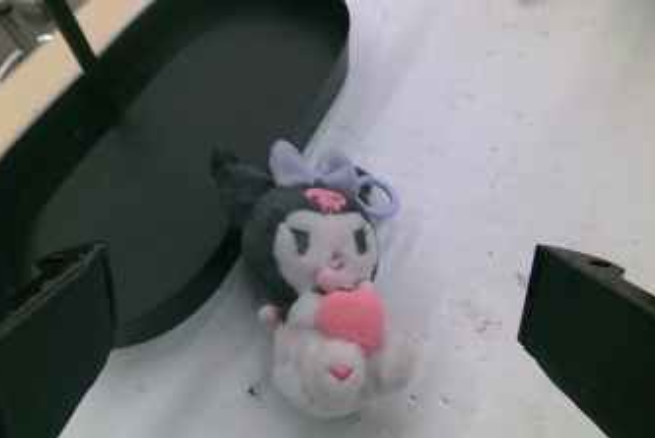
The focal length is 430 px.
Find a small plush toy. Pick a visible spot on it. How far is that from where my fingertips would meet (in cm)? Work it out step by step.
Where the fingertips would meet: pixel (311, 264), depth ~ 11.4 cm
Small plush toy: pixel (301, 213), depth ~ 18.0 cm
Ahead = object depth - fingertip depth = 18.0 - 11.4 = 6.6 cm
Right of the fingertips ~ 0.1 cm
Down from the fingertips ~ -1.7 cm
Distance = sqrt(ahead**2 + right**2 + down**2) = sqrt(6.6**2 + 0.1**2 + (-1.7)**2) = 6.8 cm
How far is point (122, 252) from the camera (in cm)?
24.8
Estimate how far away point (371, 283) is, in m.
0.18
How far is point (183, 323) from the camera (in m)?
0.22
